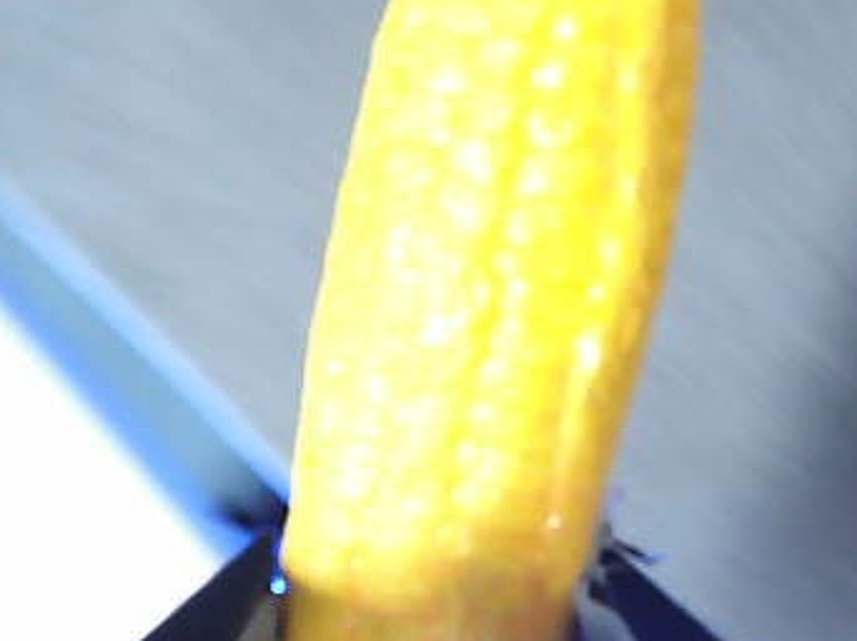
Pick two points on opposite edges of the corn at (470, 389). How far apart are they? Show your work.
Actual size ~ 3.6 cm
Edge pixels: (307, 355), (623, 421)
Size in the image = sqrt((623 - 307)**2 + (421 - 355)**2) = 323 px
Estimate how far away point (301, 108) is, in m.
0.29
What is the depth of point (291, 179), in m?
0.29
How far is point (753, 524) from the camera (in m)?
0.25
